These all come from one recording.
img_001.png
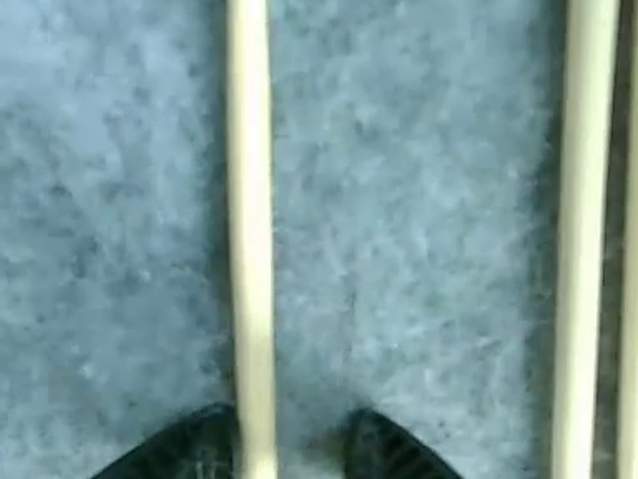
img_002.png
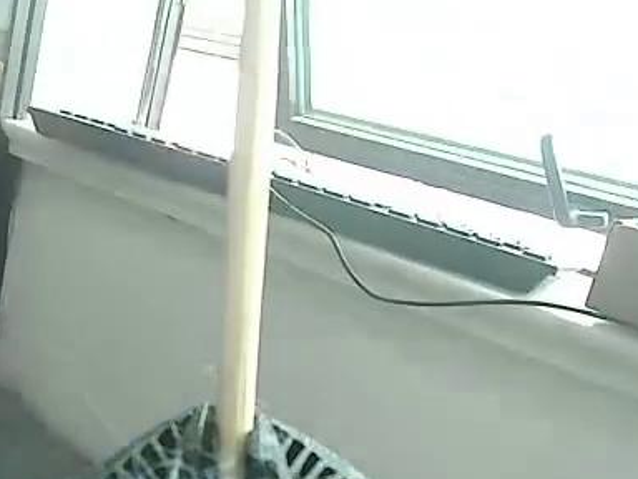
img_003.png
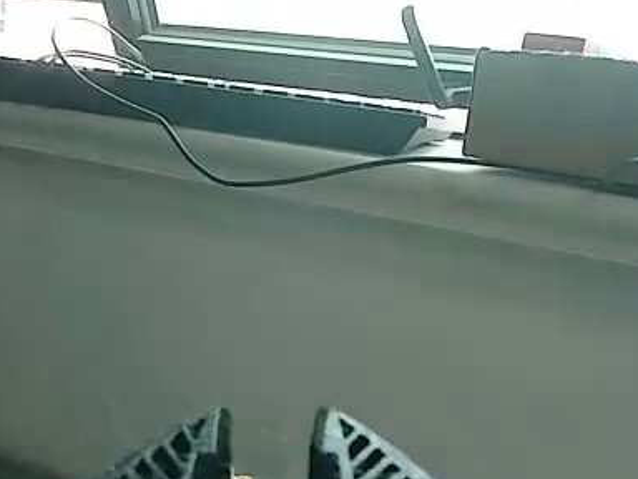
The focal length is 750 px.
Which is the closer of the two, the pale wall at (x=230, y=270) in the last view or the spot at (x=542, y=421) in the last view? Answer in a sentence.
Of the pale wall at (x=230, y=270) in the last view and the spot at (x=542, y=421) in the last view, the camera is closer to the spot at (x=542, y=421) in the last view.
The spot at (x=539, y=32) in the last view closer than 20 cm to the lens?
No
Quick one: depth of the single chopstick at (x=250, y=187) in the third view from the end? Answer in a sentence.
The z-distance from the camera to the single chopstick at (x=250, y=187) in the third view from the end is 10.4 cm.
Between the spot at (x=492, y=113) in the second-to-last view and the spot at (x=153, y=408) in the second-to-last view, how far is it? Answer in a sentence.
The vector from the spot at (x=153, y=408) in the second-to-last view to the spot at (x=492, y=113) in the second-to-last view has a length of 48.4 cm.
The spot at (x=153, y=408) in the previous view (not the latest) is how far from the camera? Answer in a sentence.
The estimated depth of the spot at (x=153, y=408) in the previous view (not the latest) from the camera is 62.4 cm.
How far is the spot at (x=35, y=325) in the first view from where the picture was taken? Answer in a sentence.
The depth at the spot at (x=35, y=325) in the first view is 10.9 cm.
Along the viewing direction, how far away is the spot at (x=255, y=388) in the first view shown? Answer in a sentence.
From the lens, the spot at (x=255, y=388) in the first view shown is about 11.2 cm away.
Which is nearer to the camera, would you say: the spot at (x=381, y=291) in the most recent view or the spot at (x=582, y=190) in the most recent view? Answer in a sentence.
When the spot at (x=381, y=291) in the most recent view and the spot at (x=582, y=190) in the most recent view are compared by distance to the camera, the closer is the spot at (x=582, y=190) in the most recent view.
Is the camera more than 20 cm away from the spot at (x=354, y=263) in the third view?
Yes
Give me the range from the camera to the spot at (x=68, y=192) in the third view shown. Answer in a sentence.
From the look of it, the spot at (x=68, y=192) in the third view shown is 49.9 cm from the camera.
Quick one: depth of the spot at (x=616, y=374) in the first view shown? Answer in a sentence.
The spot at (x=616, y=374) in the first view shown is at a depth of 11.9 cm.
